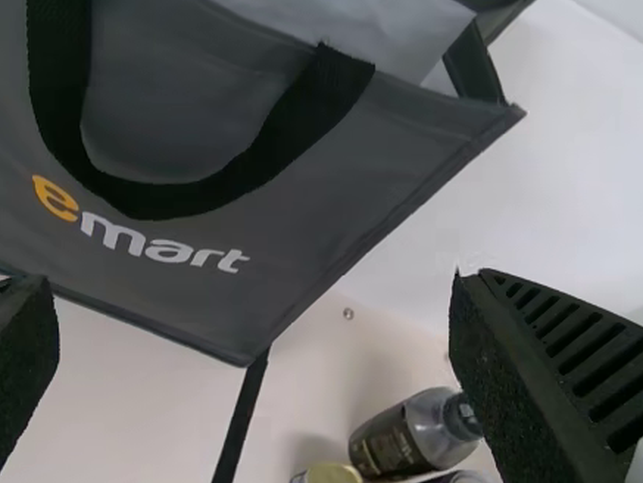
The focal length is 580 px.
Work out whether point [49, 271] or point [333, 203] is the more distant one.

Point [49, 271] is further away.

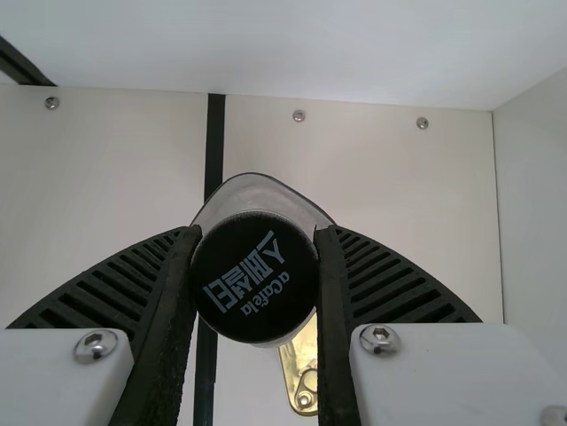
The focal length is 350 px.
Work out whether the black cap at [254, 275] or point [473, 160] is the more distant one.

Point [473, 160] is further away.

